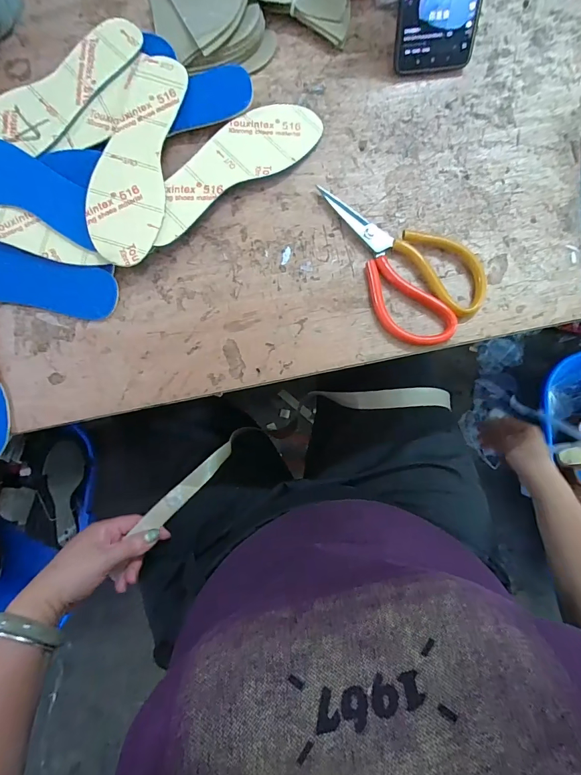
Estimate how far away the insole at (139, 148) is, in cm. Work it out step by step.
Edges: (155, 56), (116, 266)
Real size ≈ 21.1 cm
Size in pixels = √((155 − 116)² + (266 − 56)²) = 214 px
Focal length ≈ 380 px
Depth = focal length × real size / size in pixels = 380 × 21.1 / 214 = 37.5 cm
